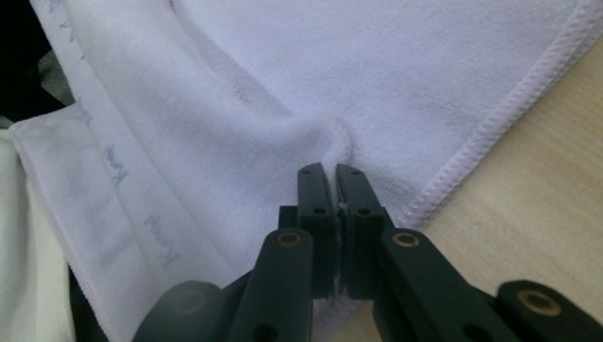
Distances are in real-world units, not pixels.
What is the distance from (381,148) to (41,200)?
0.249 meters

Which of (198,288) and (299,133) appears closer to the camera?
(198,288)

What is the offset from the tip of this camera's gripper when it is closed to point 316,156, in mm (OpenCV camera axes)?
(-2, -13, 31)

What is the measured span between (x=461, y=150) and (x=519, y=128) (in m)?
0.020

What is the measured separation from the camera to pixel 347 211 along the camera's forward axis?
83 mm

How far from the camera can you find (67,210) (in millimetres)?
223

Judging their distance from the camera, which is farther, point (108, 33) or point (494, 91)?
point (108, 33)

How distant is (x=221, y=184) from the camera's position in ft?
0.556

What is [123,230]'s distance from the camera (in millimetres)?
205

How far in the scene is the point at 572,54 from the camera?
111mm

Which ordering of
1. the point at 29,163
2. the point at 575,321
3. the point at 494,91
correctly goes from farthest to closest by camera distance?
the point at 29,163 > the point at 494,91 > the point at 575,321

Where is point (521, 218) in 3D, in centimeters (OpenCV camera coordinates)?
(8.3, 1.8, 11.5)

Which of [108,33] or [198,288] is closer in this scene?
[198,288]

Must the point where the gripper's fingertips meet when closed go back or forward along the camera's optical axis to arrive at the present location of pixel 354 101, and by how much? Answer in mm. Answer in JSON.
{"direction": "forward", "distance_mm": 48}

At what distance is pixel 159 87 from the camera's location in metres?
0.185

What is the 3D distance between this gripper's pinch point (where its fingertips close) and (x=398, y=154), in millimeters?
41

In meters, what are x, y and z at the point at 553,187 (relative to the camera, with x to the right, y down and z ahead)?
(0.095, 0.006, 0.115)

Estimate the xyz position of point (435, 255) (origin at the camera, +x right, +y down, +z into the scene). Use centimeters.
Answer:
(2.8, 1.8, 6.4)

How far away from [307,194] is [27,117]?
0.554m

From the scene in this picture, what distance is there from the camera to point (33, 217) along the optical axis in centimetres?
22.4

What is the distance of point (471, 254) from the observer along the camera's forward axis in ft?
0.388

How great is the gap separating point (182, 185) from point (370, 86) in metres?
0.118

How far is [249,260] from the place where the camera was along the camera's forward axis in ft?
0.462

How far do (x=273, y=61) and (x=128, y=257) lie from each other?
0.497ft

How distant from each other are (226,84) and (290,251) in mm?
150

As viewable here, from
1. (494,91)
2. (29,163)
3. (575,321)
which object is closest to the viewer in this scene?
(575,321)

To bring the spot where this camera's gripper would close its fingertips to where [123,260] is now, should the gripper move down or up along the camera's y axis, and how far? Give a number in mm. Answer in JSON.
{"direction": "down", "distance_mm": 50}
